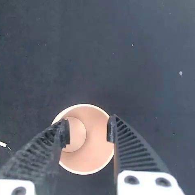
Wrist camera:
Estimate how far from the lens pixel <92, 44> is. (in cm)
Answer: 32.7 cm
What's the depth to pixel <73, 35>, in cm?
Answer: 31.7 cm
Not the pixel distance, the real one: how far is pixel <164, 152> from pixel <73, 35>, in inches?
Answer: 10.5 in
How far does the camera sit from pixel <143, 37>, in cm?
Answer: 36.6 cm
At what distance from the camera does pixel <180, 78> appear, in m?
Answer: 0.386 m
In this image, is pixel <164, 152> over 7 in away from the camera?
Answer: yes
